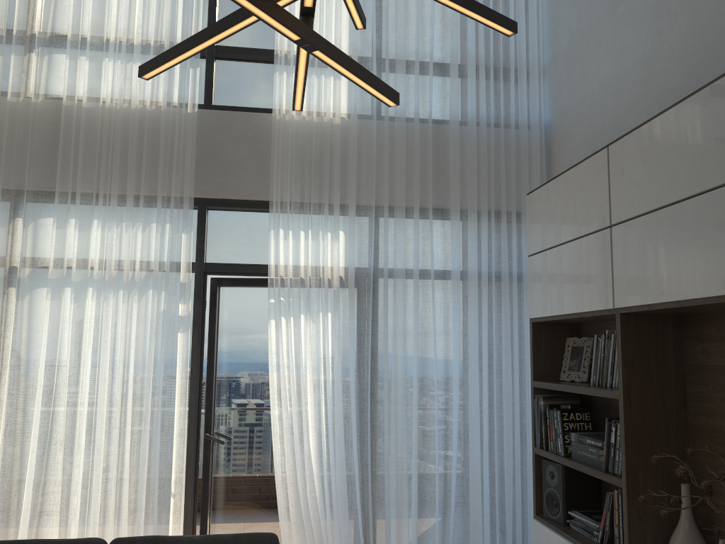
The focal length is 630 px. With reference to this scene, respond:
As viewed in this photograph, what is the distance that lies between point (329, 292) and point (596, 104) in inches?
80.1

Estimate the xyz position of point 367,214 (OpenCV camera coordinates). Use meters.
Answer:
(0.03, -0.37, 4.12)

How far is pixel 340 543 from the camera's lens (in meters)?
3.77

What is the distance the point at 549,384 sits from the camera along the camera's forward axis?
3.61m

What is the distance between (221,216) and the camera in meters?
4.33

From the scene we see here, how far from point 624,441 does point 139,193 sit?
3.19 meters

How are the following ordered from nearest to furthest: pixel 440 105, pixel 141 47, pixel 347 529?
pixel 347 529 < pixel 141 47 < pixel 440 105

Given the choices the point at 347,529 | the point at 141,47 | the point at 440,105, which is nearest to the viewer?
the point at 347,529

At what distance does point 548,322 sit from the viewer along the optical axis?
12.7 ft

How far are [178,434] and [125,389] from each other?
0.45m

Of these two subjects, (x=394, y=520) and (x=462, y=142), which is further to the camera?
(x=462, y=142)

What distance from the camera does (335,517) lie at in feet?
12.5

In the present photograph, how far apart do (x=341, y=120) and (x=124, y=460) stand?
2.60 metres

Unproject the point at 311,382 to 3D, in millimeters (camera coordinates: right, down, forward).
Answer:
(-319, 684, 3901)

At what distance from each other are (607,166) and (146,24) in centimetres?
308

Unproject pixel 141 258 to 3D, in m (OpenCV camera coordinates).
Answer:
(-1.38, -0.08, 3.93)

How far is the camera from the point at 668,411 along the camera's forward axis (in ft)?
9.42

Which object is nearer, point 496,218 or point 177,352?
point 177,352

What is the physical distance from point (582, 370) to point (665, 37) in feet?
6.08

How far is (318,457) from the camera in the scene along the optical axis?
150 inches

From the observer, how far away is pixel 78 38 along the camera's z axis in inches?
160

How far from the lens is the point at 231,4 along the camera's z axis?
178 inches

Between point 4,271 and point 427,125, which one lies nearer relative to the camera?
point 4,271
